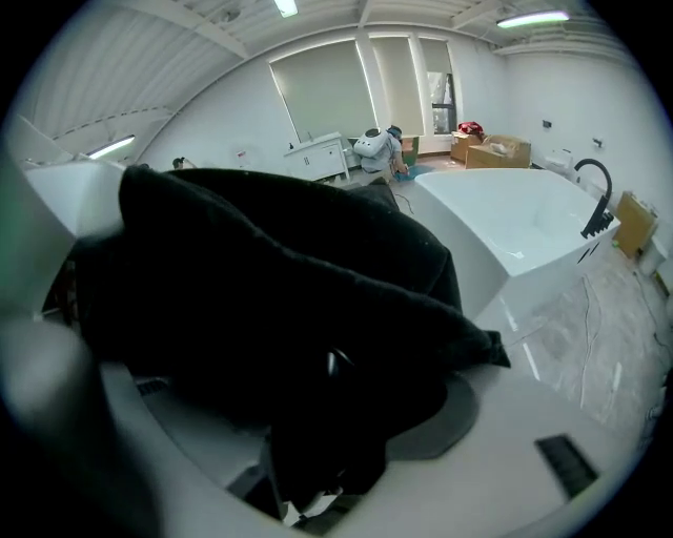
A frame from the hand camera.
- Find the depth of the surface at (338, 141). [meters]
- 2.25 m
- The surface at (220, 166) — depth (meters)?
- 2.59 m
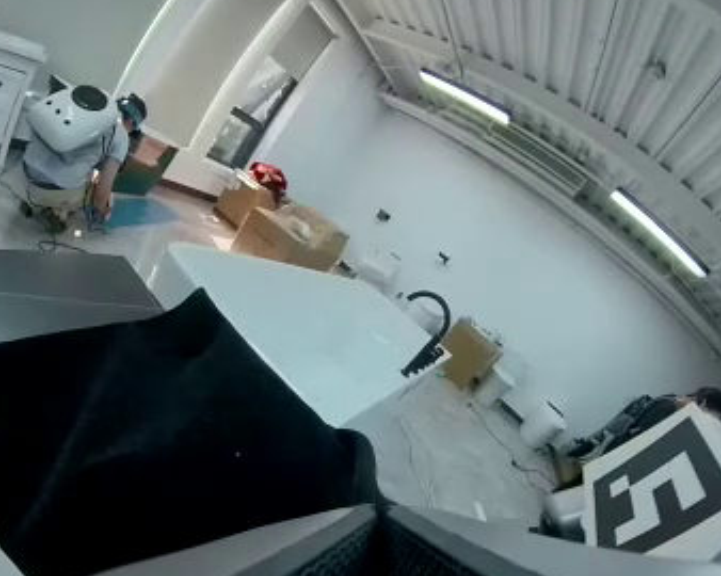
- Find the depth of the surface at (423, 214). [meters]
- 4.64 m
- The surface at (617, 530) — depth (meters)?
- 0.07 m
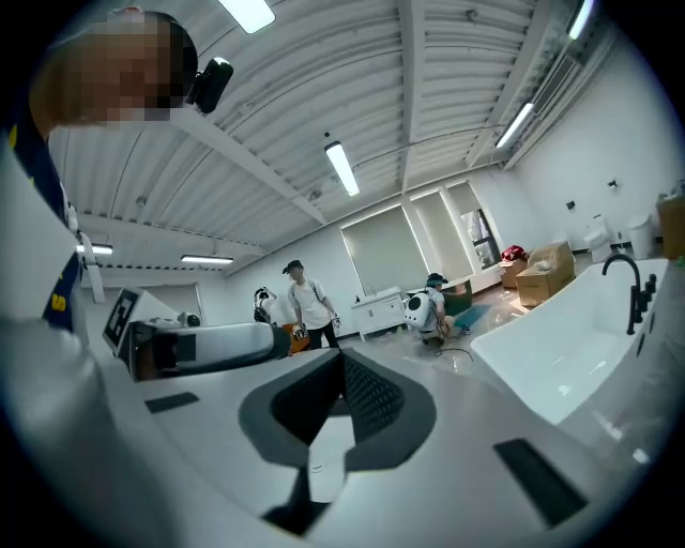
- Find the depth of the surface at (244, 200). [meters]
- 2.21 m
- The surface at (286, 318) — depth (meters)?
- 4.01 m
